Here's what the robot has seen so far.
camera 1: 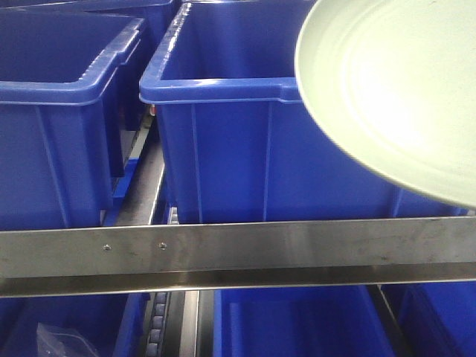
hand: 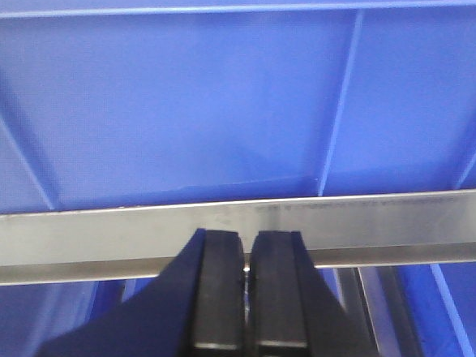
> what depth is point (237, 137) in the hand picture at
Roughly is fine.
24 cm
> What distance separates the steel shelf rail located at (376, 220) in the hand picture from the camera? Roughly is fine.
29 cm
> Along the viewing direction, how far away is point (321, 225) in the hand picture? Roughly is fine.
29 cm
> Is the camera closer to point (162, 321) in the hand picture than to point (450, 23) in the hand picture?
yes
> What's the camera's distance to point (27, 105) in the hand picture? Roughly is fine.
22 cm
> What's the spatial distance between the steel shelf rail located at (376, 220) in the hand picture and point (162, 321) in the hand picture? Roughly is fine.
25 cm
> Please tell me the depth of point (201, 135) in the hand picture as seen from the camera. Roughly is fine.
23 cm
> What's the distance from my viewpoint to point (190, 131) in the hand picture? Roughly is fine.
23 cm
